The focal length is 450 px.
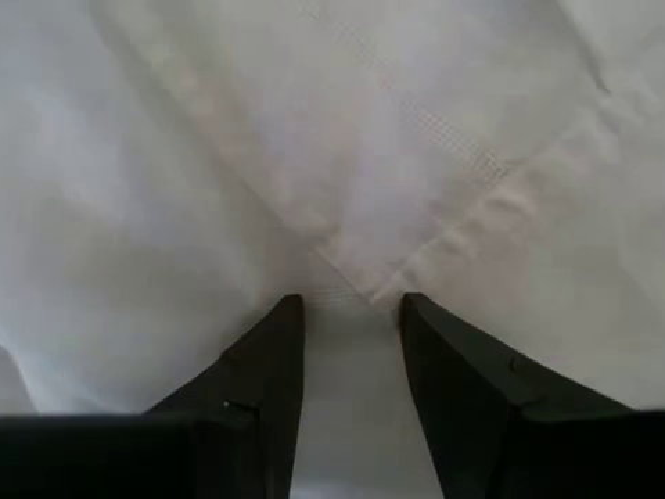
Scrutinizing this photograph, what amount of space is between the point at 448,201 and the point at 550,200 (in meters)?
0.03

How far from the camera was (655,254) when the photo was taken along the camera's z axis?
0.397ft

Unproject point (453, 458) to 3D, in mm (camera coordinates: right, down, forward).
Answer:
(21, 36, 78)

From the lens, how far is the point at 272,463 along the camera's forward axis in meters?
0.07

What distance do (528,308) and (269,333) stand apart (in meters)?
0.07

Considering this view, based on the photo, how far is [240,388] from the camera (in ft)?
0.20

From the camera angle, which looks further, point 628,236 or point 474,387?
point 628,236

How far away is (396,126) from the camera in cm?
10.8

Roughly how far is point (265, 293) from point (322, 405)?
0.105ft

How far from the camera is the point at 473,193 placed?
0.11 m

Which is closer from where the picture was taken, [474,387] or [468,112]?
[474,387]

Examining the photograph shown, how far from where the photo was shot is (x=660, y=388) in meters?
0.12

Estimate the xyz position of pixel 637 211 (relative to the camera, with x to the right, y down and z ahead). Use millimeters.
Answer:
(78, -10, 119)

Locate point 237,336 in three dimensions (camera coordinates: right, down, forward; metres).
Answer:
(-0.023, 0.021, 0.109)

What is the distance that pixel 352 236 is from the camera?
0.11 m

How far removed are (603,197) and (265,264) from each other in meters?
0.09

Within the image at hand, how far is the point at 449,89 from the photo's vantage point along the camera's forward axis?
10.9 cm

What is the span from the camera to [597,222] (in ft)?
0.39

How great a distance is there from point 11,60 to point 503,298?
5.11 inches

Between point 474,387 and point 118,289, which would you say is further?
point 118,289

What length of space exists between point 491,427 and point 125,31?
10.9 cm
